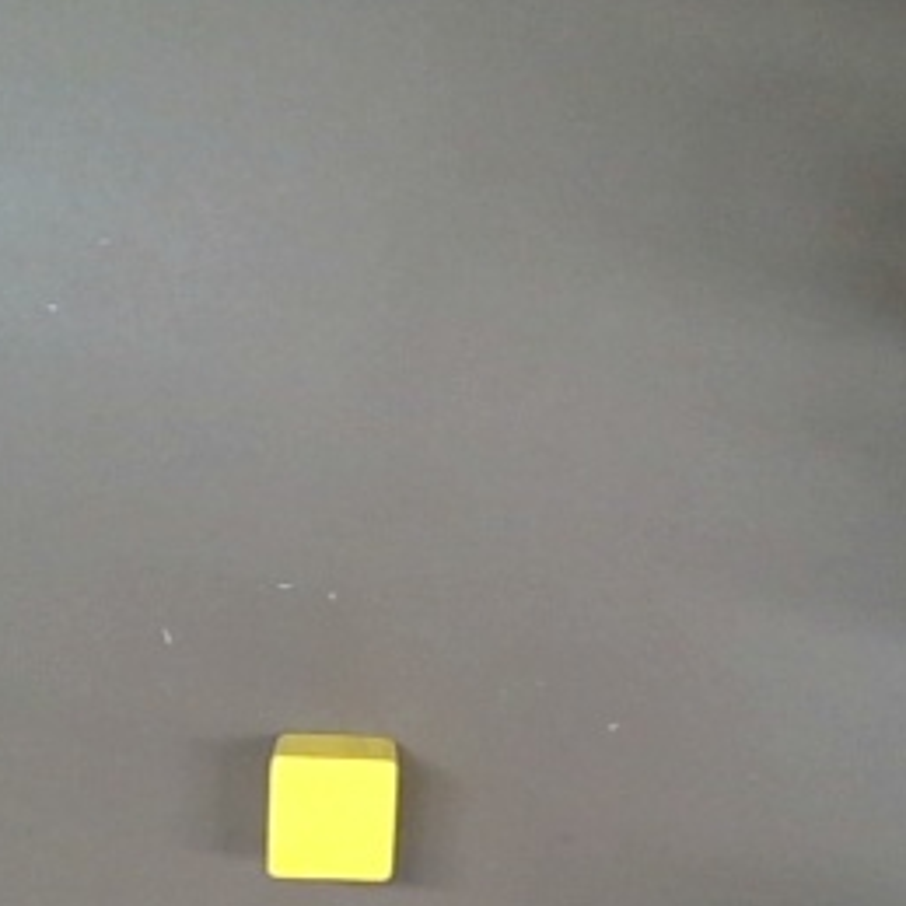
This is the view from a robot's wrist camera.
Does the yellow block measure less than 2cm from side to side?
no

